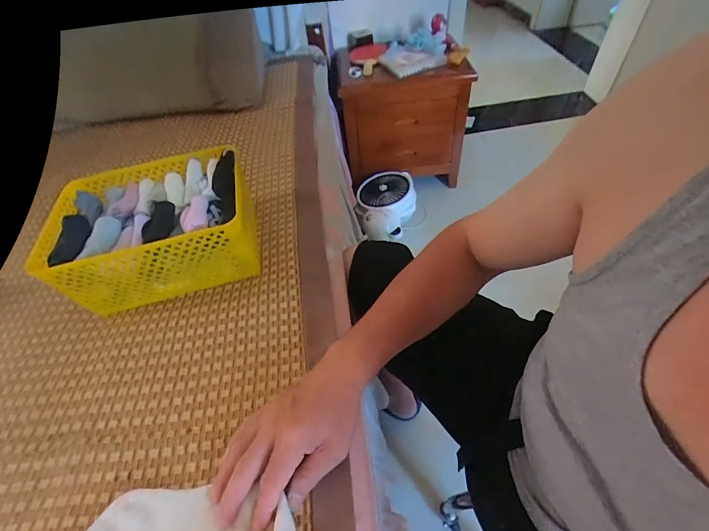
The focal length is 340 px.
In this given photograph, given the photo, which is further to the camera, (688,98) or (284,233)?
(284,233)

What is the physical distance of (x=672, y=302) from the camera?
0.662ft

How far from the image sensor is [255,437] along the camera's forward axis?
13.48 inches

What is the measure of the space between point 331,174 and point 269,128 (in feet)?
0.623

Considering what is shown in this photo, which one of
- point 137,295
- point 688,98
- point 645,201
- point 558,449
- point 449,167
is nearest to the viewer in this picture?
point 688,98

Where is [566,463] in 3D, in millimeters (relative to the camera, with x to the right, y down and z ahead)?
(194, 181, 315)

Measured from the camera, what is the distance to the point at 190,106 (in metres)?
0.927

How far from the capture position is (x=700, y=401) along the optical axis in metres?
0.191

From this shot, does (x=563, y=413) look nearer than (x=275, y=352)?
Yes

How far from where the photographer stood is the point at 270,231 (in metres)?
0.584

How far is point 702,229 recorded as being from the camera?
18.8cm

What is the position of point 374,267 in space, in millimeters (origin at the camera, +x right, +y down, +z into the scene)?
(35, 3, 596)

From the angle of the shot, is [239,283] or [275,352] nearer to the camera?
[275,352]

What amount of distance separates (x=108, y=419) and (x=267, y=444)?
221mm

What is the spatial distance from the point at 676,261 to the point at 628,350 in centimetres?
6.6

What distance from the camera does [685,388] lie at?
7.74 inches

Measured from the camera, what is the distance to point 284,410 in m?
0.345

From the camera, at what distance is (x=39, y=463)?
14.98 inches

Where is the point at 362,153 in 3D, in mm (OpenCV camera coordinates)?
(31, -436, 1337)

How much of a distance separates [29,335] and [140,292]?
173 millimetres

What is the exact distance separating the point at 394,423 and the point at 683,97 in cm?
89.8

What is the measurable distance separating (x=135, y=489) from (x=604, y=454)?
1.429 ft

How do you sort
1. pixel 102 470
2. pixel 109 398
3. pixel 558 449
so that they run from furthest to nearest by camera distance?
pixel 109 398, pixel 102 470, pixel 558 449
